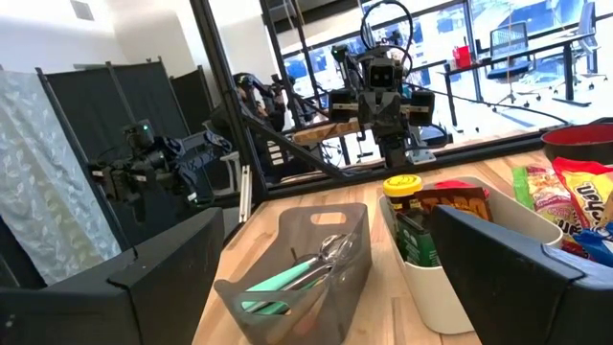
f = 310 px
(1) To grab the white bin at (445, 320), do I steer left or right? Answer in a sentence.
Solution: From the hand's current position, the white bin is to the right.
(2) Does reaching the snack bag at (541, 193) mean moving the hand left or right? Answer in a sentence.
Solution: To grasp the snack bag at (541, 193), the jaws have to slide right.
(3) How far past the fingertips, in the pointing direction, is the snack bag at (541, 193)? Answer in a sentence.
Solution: The gripper's remaining advance to be level with the snack bag at (541, 193) is 21.3 cm.
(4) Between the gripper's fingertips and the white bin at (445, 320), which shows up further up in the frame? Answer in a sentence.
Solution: In the frame, the gripper's fingertips appear further up.
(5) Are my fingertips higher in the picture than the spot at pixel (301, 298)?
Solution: Yes.
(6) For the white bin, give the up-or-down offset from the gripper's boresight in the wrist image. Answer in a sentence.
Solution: The up/down move of the end effector in its own frame that lines it up with the white bin is 18.1 cm down.
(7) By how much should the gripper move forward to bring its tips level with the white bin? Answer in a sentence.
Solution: The white bin lies ahead of the gripper tips, along the gripper axis, by 13.0 cm.
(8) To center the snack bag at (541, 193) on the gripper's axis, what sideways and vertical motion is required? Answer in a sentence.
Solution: Aligning the claw with the snack bag at (541, 193) in the gripper's frame takes 24.8 cm right and 8.6 cm down.
